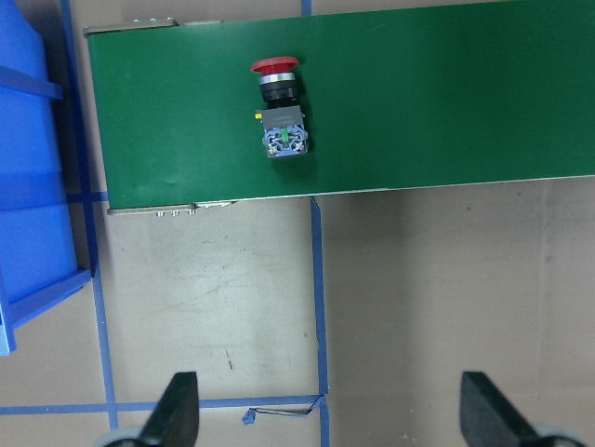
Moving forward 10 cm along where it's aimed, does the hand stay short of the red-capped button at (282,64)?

yes

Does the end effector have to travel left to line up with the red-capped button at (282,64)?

yes

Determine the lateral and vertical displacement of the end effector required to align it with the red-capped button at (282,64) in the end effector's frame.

2.9 cm left, 16.8 cm up

